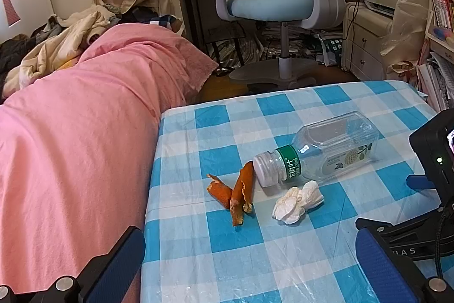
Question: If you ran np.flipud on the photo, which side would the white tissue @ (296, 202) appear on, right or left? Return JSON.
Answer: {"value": "right"}

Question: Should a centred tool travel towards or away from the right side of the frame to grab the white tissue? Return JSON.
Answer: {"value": "towards"}

